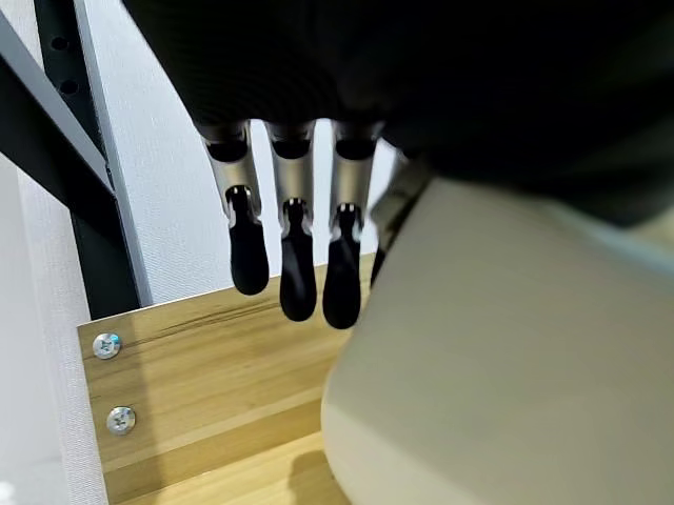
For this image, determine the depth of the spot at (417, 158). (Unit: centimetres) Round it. 7 centimetres
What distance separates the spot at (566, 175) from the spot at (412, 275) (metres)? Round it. 0.03 metres
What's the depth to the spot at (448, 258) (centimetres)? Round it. 7 centimetres
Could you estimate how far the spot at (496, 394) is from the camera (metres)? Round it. 0.07 metres
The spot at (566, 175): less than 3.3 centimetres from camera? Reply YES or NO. NO
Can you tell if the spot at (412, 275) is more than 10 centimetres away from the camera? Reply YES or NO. NO
